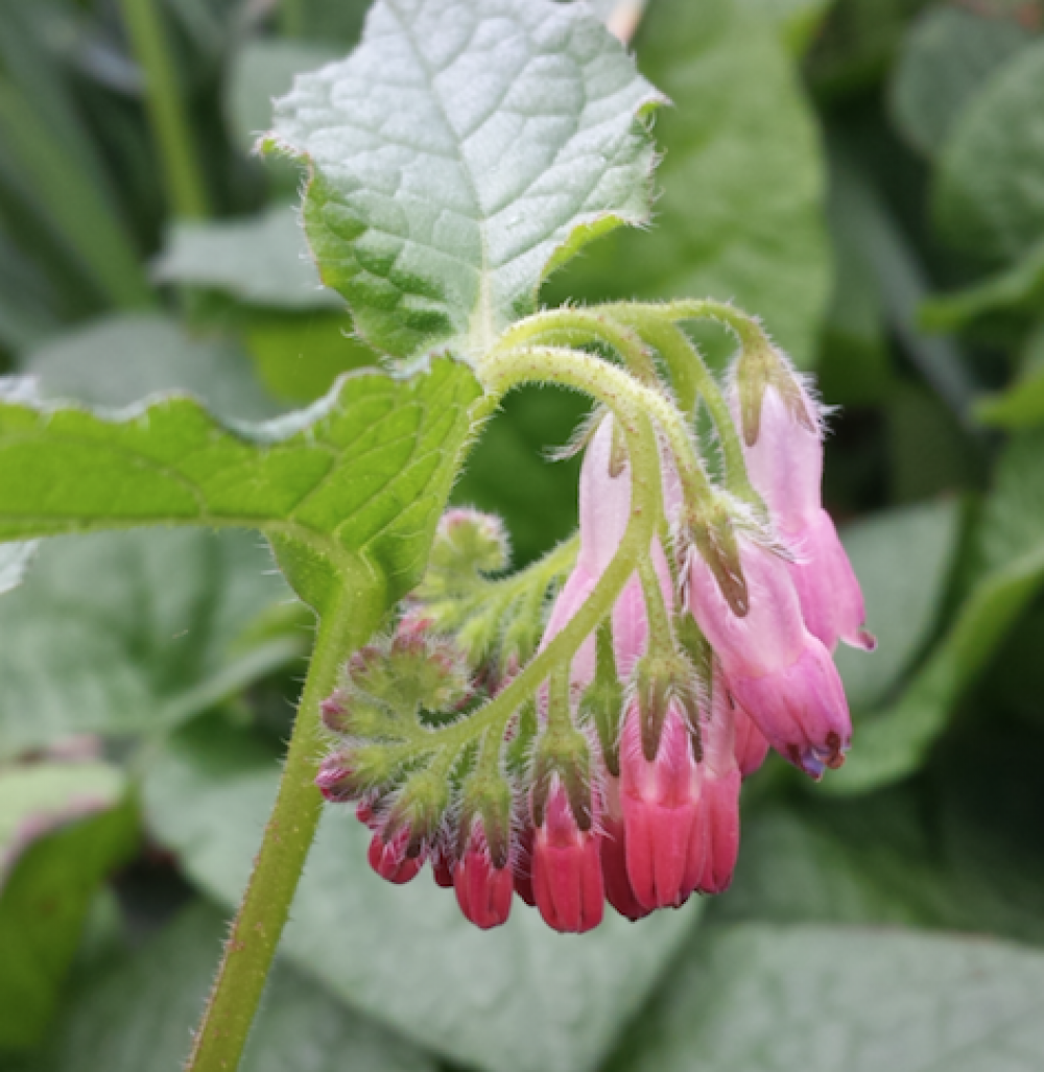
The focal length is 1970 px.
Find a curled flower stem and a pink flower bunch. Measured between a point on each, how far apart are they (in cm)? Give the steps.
Curled flower stem: pixel (633, 538), depth ≈ 11.5 cm
Pink flower bunch: pixel (636, 705), depth ≈ 11.4 cm
Difference in the image plane ≈ 1.0 cm
Depth difference = 11.5 − 11.4 = 0.1 cm
Total distance = √(difference in the image plane² + depth difference²) = √(1.0² + 0.1²) = 1.0 cm
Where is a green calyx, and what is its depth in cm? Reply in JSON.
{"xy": [604, 699], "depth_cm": 11.8}
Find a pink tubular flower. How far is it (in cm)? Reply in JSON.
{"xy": [807, 516], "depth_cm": 12.0}
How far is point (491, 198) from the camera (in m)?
0.132
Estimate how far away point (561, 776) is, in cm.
11.5
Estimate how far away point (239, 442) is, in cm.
10.3
